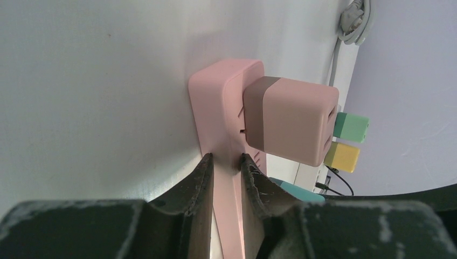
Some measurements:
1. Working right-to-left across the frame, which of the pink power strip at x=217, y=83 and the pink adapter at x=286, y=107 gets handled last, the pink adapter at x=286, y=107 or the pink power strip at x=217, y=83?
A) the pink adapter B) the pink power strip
B
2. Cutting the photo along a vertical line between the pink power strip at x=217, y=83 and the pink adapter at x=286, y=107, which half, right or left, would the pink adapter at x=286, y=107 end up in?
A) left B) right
B
